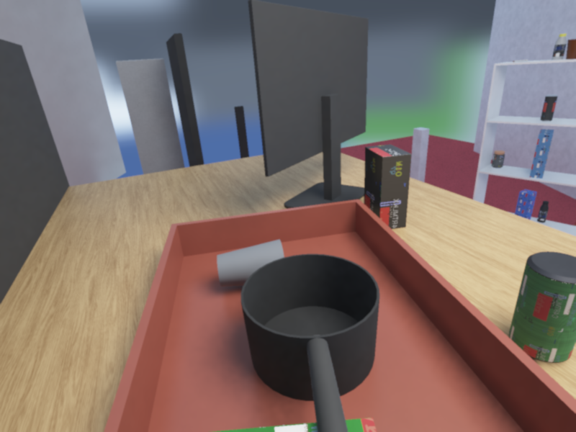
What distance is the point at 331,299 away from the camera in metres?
0.518

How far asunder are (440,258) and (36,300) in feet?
2.433

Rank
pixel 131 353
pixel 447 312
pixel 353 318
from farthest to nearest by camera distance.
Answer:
pixel 353 318
pixel 447 312
pixel 131 353

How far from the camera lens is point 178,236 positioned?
2.246 feet

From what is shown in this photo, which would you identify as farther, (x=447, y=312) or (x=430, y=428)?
(x=447, y=312)

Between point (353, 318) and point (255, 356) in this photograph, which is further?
point (353, 318)

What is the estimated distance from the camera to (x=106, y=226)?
0.898m

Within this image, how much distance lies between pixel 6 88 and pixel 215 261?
0.733 metres

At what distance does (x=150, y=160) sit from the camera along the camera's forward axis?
2007mm

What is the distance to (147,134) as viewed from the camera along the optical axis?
1950mm

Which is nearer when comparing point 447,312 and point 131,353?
point 131,353

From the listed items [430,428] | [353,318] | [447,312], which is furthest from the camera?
[353,318]

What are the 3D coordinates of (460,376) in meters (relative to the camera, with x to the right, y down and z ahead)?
(0.203, 0.190, 0.402)

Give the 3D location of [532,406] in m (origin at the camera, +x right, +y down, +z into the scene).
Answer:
(0.232, 0.181, 0.324)

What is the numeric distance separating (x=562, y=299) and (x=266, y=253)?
0.388 m

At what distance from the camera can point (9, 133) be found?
2.698 ft

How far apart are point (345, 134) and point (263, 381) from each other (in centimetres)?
74.3

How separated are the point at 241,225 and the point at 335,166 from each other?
0.337 metres

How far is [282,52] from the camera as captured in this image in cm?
68.6

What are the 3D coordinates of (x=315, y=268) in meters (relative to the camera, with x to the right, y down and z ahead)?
(0.041, 0.078, 0.506)

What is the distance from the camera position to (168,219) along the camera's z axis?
910mm

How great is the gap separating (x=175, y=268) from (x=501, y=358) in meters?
0.502

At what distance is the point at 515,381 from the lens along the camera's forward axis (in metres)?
0.342
